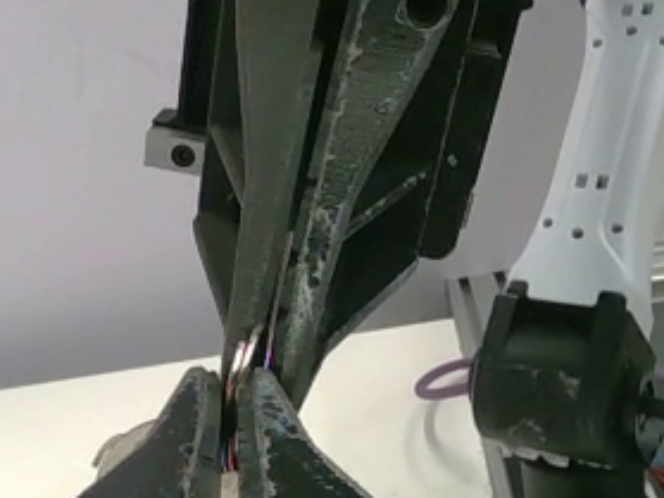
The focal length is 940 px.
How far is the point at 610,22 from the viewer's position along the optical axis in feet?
1.634

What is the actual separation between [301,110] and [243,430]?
7.1 cm

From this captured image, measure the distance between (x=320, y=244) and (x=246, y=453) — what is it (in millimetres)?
60

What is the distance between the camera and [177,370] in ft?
2.482

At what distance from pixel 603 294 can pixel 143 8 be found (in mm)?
407

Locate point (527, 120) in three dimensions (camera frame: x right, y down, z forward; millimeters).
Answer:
(152, -101, 760)

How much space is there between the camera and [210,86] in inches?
8.87

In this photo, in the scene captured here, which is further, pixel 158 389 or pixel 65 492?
pixel 158 389

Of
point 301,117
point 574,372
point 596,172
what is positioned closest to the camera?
point 301,117

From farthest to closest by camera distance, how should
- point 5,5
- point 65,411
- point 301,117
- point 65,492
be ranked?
1. point 65,411
2. point 5,5
3. point 65,492
4. point 301,117

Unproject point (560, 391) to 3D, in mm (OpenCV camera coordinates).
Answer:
(105, 66, 443)

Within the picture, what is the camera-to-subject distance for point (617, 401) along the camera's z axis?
44.3cm

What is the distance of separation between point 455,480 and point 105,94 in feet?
1.276

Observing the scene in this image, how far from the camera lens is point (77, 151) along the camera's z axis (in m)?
0.740

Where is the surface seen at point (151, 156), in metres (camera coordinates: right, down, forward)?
(-0.044, -0.023, 0.225)

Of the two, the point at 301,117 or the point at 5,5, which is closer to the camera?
the point at 301,117

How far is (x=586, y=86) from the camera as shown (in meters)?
0.494

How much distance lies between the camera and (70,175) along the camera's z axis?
2.462ft

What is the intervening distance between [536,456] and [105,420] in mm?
366

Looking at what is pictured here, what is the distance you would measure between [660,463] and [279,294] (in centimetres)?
45.6

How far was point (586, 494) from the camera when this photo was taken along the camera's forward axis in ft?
1.572

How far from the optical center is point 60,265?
78.9 cm

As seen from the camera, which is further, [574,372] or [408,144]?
[574,372]
